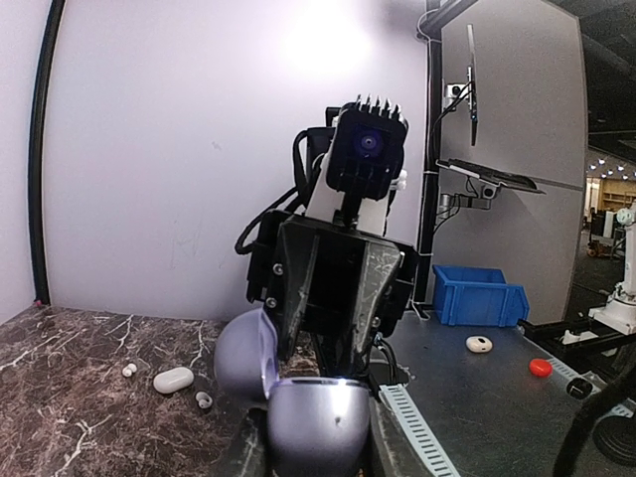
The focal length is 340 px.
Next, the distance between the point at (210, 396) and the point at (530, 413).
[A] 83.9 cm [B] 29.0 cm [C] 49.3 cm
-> [C]
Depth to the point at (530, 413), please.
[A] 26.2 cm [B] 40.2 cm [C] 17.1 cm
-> [B]
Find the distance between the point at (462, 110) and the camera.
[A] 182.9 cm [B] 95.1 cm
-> [B]
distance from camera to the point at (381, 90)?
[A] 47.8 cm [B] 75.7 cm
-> [B]
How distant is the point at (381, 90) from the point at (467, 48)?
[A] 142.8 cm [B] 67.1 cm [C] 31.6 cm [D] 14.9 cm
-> [C]
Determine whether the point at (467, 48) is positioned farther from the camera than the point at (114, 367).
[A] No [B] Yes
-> [B]
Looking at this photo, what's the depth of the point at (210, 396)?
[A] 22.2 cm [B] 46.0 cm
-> [B]
